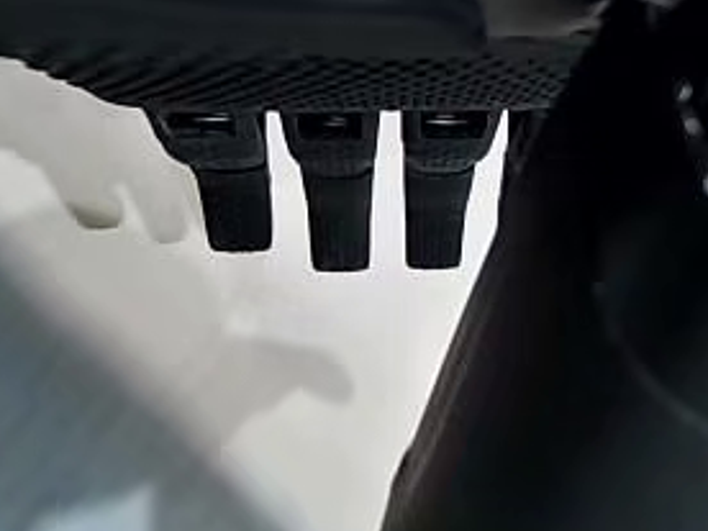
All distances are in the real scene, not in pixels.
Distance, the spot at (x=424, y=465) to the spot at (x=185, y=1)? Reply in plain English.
distance from the spot at (x=424, y=465) to the spot at (x=185, y=1) is roughly 2.2 inches
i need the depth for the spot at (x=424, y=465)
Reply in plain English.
The range from the camera to the spot at (x=424, y=465) is 3.5 inches.
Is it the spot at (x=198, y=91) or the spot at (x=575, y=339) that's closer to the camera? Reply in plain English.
Depth-wise, of the spot at (x=198, y=91) and the spot at (x=575, y=339), the nearer is the spot at (x=575, y=339).
